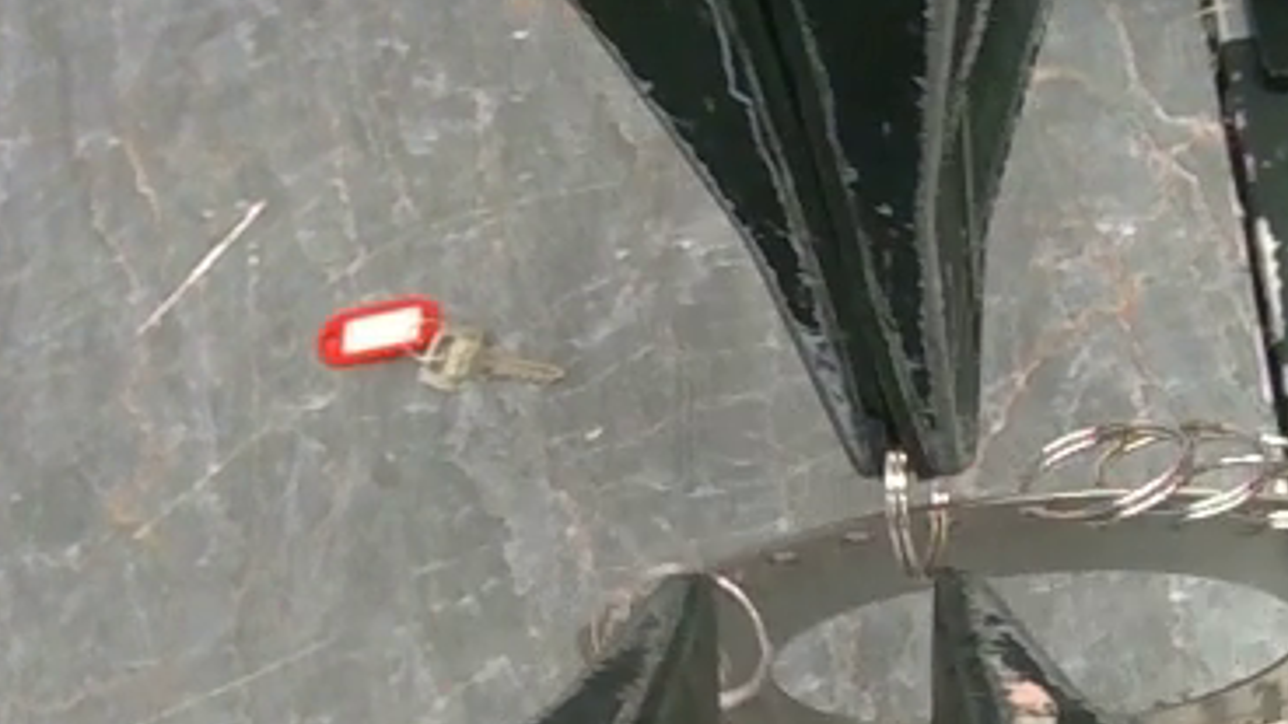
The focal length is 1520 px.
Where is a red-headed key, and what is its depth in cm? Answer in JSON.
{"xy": [376, 334], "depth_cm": 55.2}
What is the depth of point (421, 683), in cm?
48.8
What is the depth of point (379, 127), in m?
0.602
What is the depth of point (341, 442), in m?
0.536
